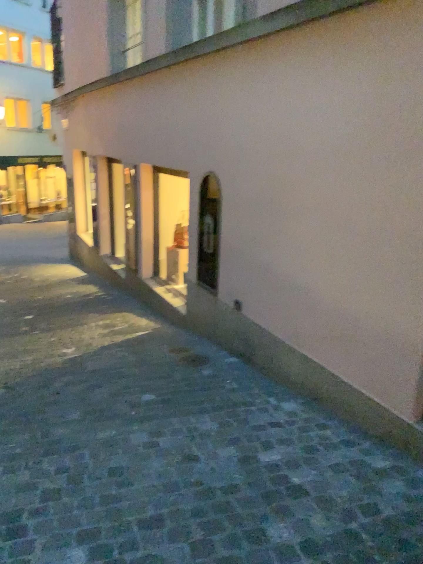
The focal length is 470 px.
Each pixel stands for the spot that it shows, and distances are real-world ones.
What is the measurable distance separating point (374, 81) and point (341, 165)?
46 cm

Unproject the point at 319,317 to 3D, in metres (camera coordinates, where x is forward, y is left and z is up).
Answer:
(3.00, -0.70, -0.27)

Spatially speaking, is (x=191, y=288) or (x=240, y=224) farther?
(x=191, y=288)

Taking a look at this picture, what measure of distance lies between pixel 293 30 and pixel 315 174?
0.95 meters

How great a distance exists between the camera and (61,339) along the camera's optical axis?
14.7 ft

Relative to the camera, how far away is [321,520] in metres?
1.89

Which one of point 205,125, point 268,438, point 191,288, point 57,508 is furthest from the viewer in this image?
point 191,288

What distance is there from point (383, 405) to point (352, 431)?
23 centimetres

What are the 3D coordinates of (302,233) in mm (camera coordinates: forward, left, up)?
(3074, -601, 278)

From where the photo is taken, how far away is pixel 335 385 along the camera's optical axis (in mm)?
2904

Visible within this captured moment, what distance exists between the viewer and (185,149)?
4.78 metres

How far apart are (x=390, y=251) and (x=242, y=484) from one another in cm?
136

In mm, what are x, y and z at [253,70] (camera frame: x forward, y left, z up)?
(3434, -314, 1510)

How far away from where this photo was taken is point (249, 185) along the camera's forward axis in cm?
362

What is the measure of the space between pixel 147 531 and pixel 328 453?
1003 mm

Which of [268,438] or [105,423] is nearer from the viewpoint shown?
[268,438]

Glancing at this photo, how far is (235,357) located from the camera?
395 centimetres

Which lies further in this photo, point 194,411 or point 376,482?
point 194,411

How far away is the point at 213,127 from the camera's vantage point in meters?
4.11

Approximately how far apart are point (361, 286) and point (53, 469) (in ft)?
6.18

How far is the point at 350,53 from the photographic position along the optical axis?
8.32 feet

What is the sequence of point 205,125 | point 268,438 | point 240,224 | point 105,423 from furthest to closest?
1. point 205,125
2. point 240,224
3. point 105,423
4. point 268,438

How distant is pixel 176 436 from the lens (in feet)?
8.55
